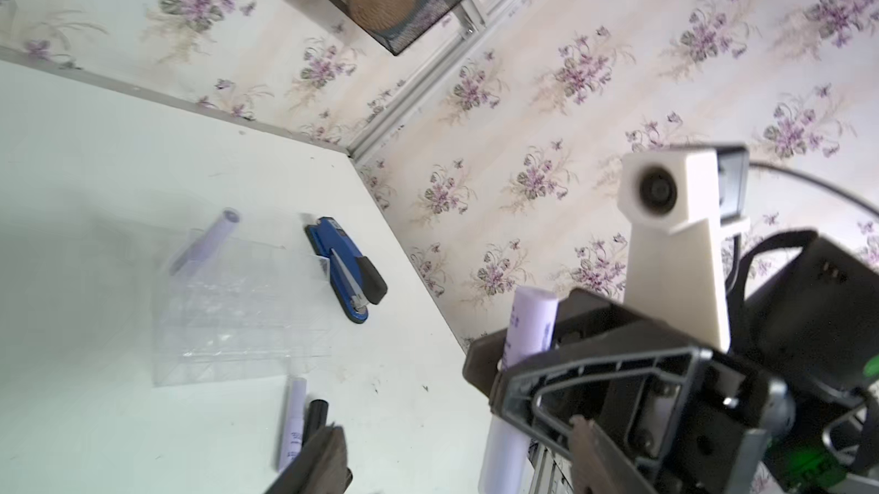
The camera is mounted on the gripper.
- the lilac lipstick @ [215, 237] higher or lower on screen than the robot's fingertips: higher
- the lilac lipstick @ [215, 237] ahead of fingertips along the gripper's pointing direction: 21.2 cm
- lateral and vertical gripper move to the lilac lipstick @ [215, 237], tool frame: left: 20.6 cm, then down: 5.6 cm
